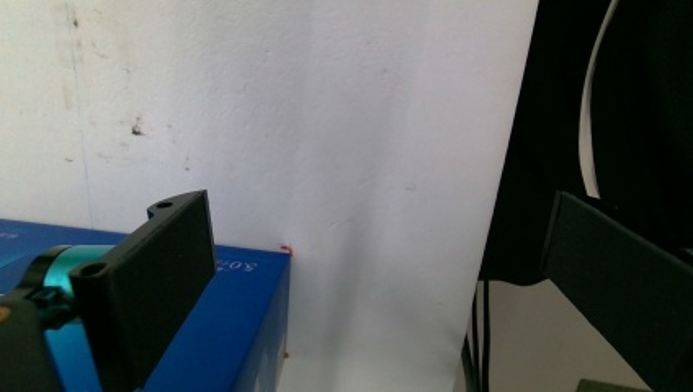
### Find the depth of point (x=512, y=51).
Around 22.7 centimetres.

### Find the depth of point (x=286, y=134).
Around 24.7 centimetres.

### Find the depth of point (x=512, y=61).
Around 22.9 centimetres.

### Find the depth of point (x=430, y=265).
Around 27.0 centimetres.

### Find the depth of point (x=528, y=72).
Around 31.1 centimetres.

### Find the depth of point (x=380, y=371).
Around 29.9 centimetres.

